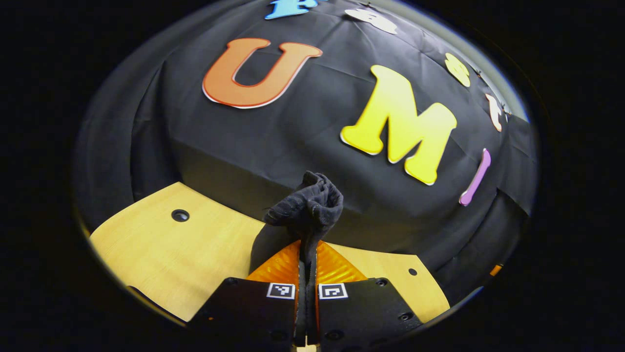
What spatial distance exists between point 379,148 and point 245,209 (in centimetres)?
42.6

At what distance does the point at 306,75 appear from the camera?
0.304m

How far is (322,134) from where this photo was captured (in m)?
0.356

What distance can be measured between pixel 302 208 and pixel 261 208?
36.0cm

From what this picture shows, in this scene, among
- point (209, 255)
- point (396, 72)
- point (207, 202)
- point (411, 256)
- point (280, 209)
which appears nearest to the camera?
point (280, 209)

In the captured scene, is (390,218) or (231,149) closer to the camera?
(231,149)

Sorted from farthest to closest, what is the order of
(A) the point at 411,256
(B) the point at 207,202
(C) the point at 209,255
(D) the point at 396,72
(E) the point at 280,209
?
1. (A) the point at 411,256
2. (B) the point at 207,202
3. (D) the point at 396,72
4. (C) the point at 209,255
5. (E) the point at 280,209

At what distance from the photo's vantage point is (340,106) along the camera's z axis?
0.334 metres

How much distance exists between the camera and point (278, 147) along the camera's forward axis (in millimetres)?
363

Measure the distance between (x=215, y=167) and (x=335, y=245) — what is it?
0.467m

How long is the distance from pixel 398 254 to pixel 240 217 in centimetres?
63.4

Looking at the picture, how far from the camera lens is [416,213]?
0.429 m

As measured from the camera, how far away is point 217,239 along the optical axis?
0.307m

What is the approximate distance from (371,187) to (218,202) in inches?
18.40

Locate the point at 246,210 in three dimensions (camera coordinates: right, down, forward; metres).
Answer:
(-0.196, 0.110, 0.439)

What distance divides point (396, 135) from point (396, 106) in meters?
0.092

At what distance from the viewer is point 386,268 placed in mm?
412

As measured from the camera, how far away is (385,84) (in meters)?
0.310

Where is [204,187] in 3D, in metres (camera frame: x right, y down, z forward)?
(-0.335, 0.030, 0.413)

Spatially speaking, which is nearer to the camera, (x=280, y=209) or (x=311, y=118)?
(x=280, y=209)

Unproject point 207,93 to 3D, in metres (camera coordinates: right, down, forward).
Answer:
(-0.284, -0.268, 0.299)

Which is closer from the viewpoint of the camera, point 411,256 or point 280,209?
point 280,209

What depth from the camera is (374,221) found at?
442mm
